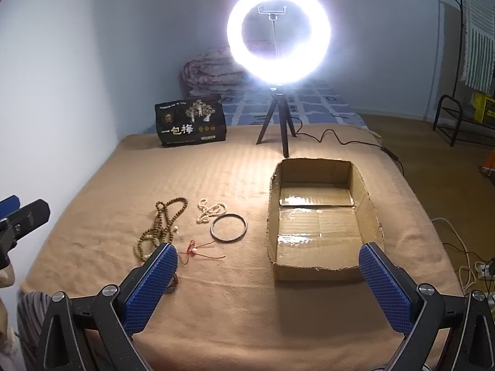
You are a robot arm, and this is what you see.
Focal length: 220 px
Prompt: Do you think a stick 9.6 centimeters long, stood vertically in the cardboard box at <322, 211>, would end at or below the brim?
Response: no

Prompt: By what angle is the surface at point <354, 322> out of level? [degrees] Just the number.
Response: 0

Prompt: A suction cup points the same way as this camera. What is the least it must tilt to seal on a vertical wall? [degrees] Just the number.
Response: 38

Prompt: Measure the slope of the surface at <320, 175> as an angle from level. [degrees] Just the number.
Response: 81

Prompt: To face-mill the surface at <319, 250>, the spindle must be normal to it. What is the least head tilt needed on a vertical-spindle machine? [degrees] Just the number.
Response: 1

